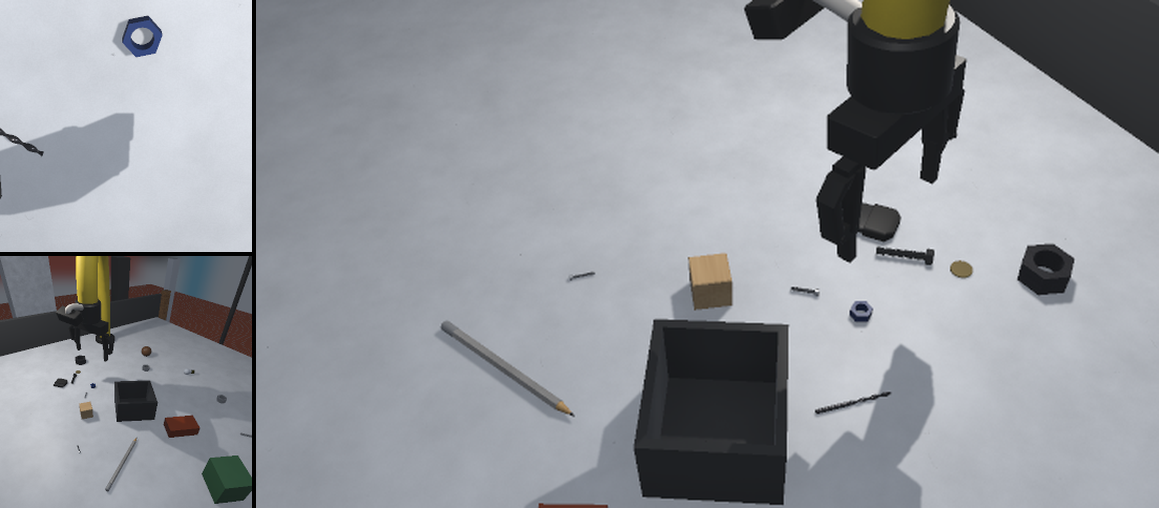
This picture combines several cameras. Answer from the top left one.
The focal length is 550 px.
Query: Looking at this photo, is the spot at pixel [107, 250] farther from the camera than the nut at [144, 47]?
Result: Yes
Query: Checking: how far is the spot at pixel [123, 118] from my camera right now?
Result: 27.2 cm
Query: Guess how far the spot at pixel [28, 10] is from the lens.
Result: 24.8 cm
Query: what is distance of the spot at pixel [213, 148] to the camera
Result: 28.1 cm
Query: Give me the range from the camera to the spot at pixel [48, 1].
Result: 24.6 cm
